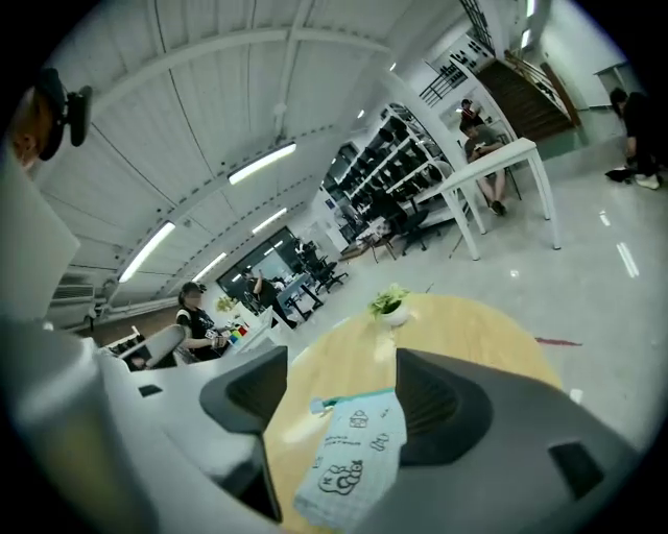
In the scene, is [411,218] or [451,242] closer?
[451,242]

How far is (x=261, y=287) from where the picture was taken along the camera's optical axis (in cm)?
263.0

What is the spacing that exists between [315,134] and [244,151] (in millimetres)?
1528

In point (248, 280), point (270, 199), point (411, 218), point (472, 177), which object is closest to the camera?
point (472, 177)

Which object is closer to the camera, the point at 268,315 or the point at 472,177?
the point at 472,177

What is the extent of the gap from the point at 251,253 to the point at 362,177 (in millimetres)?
3571

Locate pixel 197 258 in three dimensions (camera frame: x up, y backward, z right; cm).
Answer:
(36.7, -343.5, -377.8)

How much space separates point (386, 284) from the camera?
2150 millimetres

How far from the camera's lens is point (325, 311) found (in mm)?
2867

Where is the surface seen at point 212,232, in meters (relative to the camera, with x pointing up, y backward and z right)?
(0.946, -3.119, -2.978)

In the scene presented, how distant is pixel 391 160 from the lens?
211.6 centimetres

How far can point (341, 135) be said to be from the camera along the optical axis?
3096 mm

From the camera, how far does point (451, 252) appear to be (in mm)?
1619

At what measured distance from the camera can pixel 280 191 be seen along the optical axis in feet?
12.999

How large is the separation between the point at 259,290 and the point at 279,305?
44.4cm

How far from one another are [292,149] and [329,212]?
8.642ft

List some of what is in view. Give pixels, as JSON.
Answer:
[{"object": "pouch", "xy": [355, 454]}]

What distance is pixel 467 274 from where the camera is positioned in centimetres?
119.7
